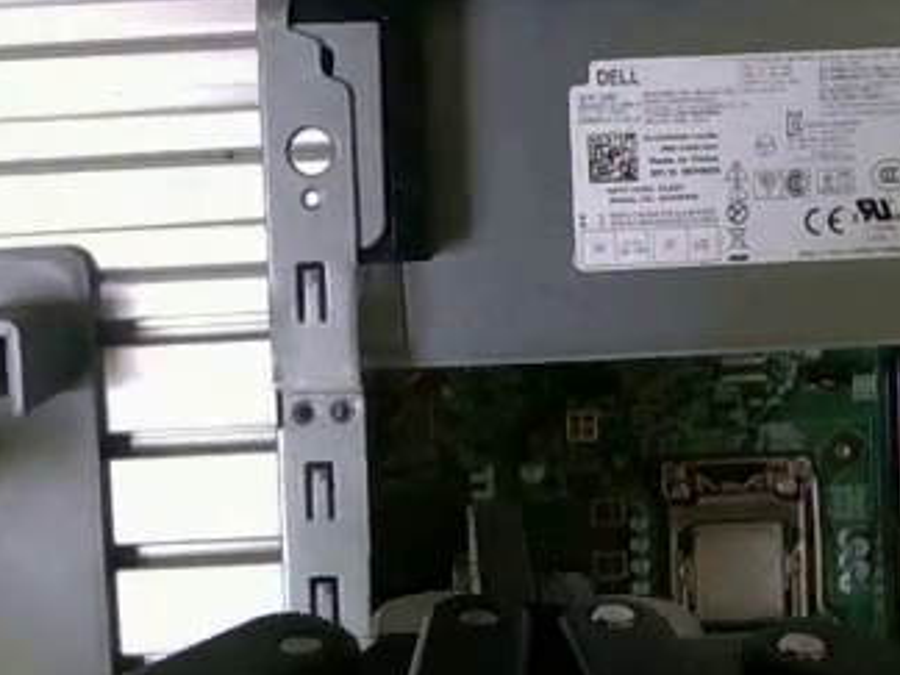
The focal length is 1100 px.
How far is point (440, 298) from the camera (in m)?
0.223
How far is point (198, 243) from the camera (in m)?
0.378
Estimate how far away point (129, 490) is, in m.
0.381
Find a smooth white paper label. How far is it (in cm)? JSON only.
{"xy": [795, 154], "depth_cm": 22.4}
